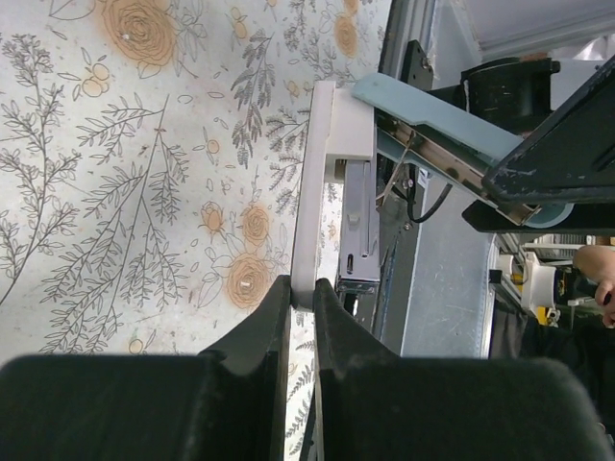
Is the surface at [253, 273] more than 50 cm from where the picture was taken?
no

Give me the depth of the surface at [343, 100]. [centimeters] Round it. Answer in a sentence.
The distance from the camera to the surface at [343, 100] is 15 cm.

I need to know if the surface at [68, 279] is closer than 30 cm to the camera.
yes

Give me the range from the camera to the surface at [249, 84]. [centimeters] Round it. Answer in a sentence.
In this image, the depth of the surface at [249, 84] is roughly 27 cm.

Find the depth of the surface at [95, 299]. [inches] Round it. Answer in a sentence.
The range from the camera to the surface at [95, 299] is 8 in.

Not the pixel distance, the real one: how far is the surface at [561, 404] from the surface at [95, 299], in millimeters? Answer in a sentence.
The segment joining the surface at [561, 404] and the surface at [95, 299] has a length of 211 mm.

